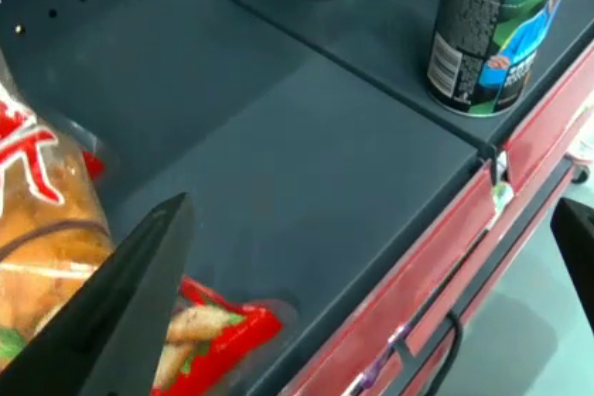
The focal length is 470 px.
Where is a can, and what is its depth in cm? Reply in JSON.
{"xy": [498, 3], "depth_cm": 23.5}
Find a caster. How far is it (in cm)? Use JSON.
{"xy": [583, 170], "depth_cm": 140.3}
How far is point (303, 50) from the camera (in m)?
0.333
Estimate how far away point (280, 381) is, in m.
0.219
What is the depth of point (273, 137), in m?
0.292
